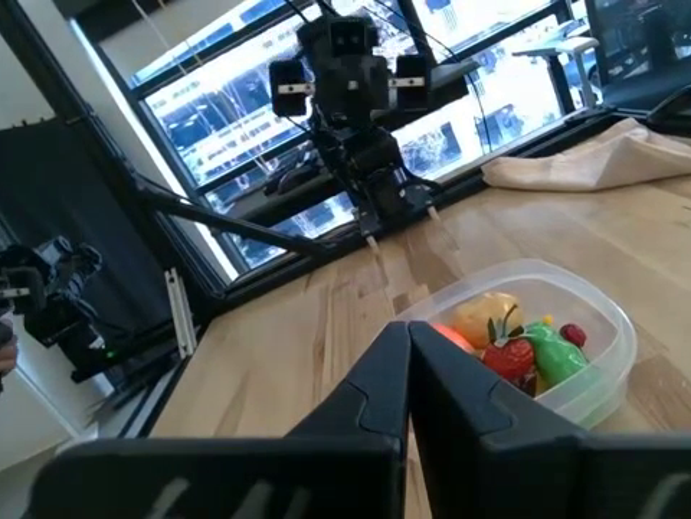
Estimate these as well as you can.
Which is closer to where the photo was taken from, the spot at pixel [431, 287] or the red strawberry at [516, 362]? Tell me briefly.
The closer one is the red strawberry at [516, 362].
Please compare the green pepper at [563, 353] and the spot at pixel [6, 446] and say which is nearer to the camera. Tell me briefly.
The green pepper at [563, 353], it seems.
Can you tell how far the spot at pixel [514, 71] is from the camera? Tell me briefly.
It's about 325.9 cm away.
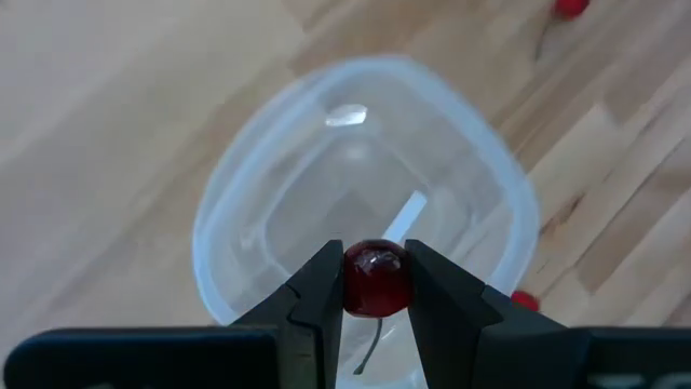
Which is closer to where the photo was taken from, the small red cherry at [376, 278] or the tupperware at [233, 205]? Tell me briefly.
The closer one is the small red cherry.
Please compare the spot at pixel [655, 265] and the spot at pixel [95, 188] and say which is nearer to the camera. Tell me briefly.
The spot at pixel [95, 188], it seems.
Can you tell how far the spot at pixel [200, 298] is from the camera? Tell me briefly.
It's about 20.7 cm away.
